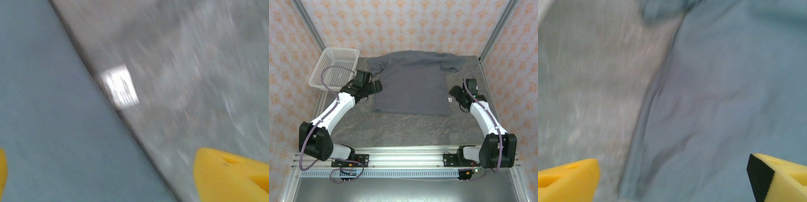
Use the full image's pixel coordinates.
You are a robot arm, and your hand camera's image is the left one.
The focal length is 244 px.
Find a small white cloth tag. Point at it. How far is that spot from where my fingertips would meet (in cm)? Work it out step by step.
Where the fingertips would meet: pixel (99, 159), depth ≈ 9.3 cm
Small white cloth tag: pixel (119, 87), depth ≈ 22.0 cm
Ahead = object depth − fingertip depth = 22.0 − 9.3 = 12.7 cm
Right of the fingertips ≈ 1.8 cm
Down from the fingertips ≈ -1.7 cm
Straight-line distance = √(ahead² + right² + down²) = √(12.7² + 1.8² + (-1.7)²) = 12.9 cm
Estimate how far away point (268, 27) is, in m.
0.18
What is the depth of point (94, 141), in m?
0.23
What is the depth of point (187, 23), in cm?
20.1
